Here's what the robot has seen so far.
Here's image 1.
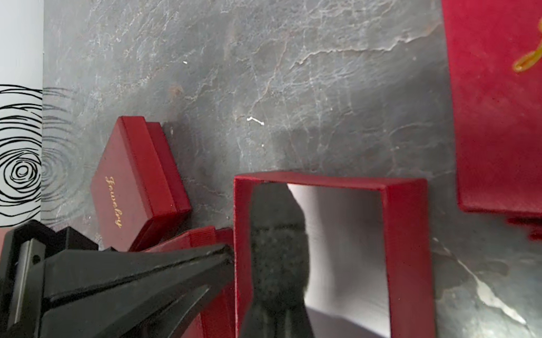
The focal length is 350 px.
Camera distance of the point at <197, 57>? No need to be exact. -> 25 cm
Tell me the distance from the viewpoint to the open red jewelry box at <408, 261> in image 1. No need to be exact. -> 13 cm
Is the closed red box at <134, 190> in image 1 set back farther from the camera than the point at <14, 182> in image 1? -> no
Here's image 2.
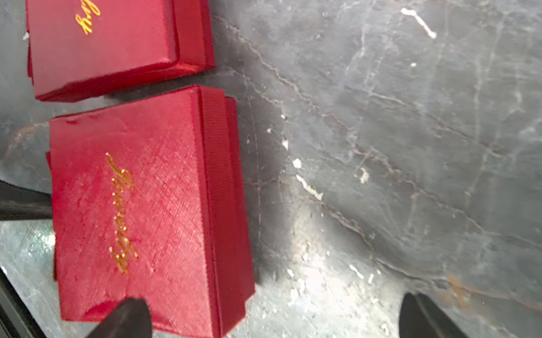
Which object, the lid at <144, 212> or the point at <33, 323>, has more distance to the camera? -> the point at <33, 323>
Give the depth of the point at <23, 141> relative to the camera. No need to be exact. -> 23 cm
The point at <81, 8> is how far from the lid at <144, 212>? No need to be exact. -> 9 cm
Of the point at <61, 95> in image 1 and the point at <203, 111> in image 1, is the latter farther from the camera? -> no
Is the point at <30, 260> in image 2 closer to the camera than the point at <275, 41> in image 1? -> no
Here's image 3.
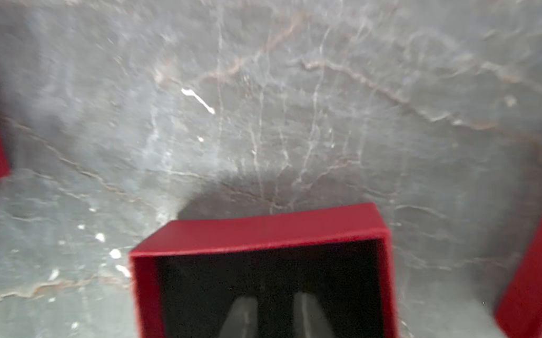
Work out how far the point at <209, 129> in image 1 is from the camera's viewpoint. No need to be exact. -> 24 cm
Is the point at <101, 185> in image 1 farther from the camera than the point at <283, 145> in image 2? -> yes
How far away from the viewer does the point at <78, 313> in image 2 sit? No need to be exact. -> 16 cm
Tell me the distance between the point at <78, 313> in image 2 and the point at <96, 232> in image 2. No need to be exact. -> 3 cm
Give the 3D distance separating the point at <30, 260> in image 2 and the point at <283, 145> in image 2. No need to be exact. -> 19 cm
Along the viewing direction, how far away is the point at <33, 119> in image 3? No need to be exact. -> 15 cm
